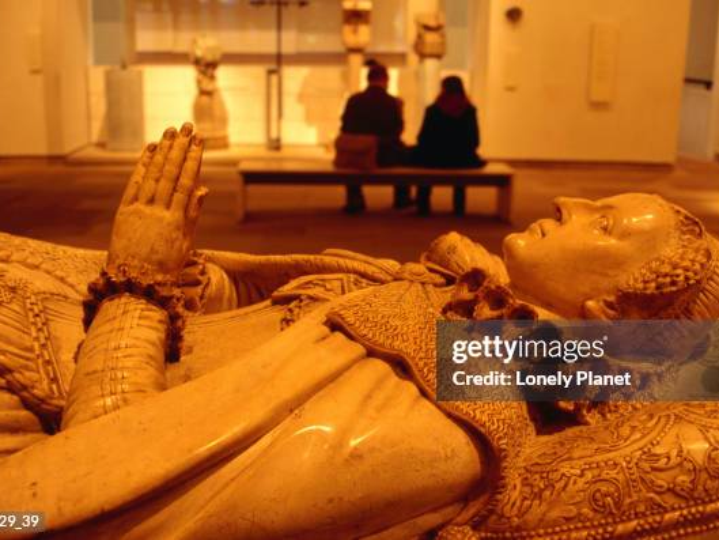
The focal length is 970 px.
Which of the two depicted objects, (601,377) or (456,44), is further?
(456,44)

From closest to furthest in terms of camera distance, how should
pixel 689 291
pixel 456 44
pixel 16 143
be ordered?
pixel 689 291 < pixel 16 143 < pixel 456 44

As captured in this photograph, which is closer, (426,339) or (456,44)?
(426,339)

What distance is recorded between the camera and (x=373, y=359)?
2180mm

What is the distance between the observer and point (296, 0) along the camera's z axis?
14.4 metres

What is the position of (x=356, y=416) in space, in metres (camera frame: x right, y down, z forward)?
(-0.01, 0.30, 2.02)

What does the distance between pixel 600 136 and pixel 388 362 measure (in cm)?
1179

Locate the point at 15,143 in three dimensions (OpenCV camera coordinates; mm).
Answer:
(-4409, -1621, 12502)

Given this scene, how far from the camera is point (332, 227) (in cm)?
848

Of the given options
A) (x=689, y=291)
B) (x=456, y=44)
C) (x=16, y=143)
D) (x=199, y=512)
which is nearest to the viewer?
(x=199, y=512)

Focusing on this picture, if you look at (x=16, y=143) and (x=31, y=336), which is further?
(x=16, y=143)

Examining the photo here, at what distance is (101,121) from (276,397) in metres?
12.9

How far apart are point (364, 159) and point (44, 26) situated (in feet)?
18.9

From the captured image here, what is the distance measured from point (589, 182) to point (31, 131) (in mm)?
7045

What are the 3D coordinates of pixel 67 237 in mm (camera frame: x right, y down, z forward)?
(-2301, -257, 7677)

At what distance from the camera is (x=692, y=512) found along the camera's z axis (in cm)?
217

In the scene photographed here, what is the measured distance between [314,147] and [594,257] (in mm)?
11823

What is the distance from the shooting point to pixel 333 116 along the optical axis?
14306mm

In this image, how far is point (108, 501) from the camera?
1.88 meters

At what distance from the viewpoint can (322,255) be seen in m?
3.05

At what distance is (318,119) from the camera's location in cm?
1432

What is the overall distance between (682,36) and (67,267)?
38.7 feet

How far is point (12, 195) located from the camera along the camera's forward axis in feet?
32.2
